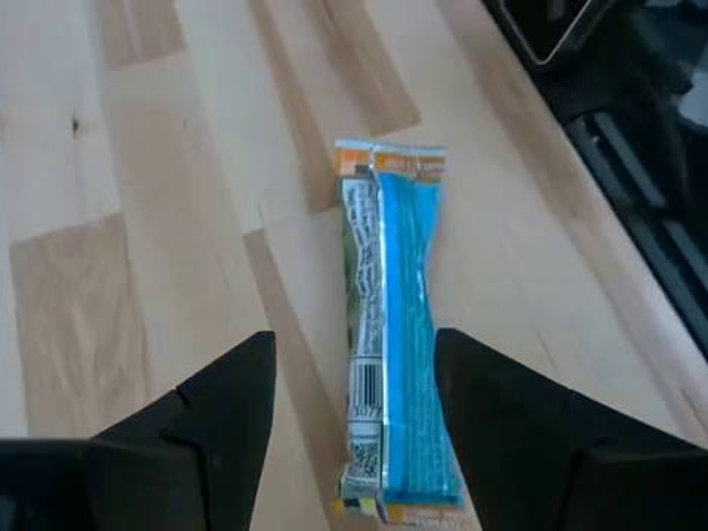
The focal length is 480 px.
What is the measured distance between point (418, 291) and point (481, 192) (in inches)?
2.26

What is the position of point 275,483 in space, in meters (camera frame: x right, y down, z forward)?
(-0.026, 0.070, 0.151)

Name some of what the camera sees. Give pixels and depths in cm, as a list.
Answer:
- blue bar (397, 334): 15.2 cm

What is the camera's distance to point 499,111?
0.207 meters

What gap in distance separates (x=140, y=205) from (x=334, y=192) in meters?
0.077

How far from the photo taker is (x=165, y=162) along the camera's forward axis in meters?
0.191

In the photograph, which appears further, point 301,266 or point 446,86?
point 446,86

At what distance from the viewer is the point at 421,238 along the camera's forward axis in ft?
0.555

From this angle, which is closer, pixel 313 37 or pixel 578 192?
pixel 578 192

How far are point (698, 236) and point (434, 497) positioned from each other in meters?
0.139

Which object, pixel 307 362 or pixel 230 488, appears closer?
pixel 230 488

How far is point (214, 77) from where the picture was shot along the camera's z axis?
8.18 inches

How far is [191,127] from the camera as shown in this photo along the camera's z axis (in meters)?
0.198

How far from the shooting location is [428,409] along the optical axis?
0.486 ft

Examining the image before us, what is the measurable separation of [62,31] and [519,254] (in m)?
0.227

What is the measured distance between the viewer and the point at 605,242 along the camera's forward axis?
0.613ft

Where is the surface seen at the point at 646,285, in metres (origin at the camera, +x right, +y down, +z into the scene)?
(0.106, 0.007, 0.182)

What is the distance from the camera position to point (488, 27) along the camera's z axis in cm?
22.3
